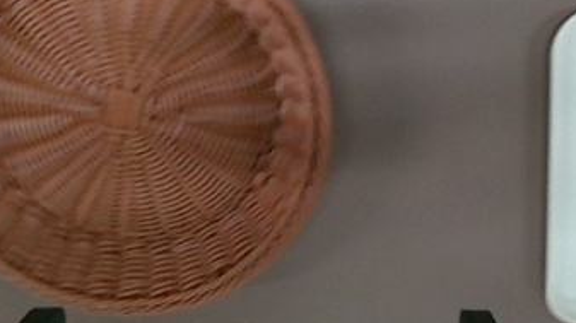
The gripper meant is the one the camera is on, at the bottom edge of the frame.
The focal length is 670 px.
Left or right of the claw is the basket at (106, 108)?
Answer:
left
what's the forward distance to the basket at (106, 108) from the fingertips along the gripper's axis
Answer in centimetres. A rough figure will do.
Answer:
33 centimetres
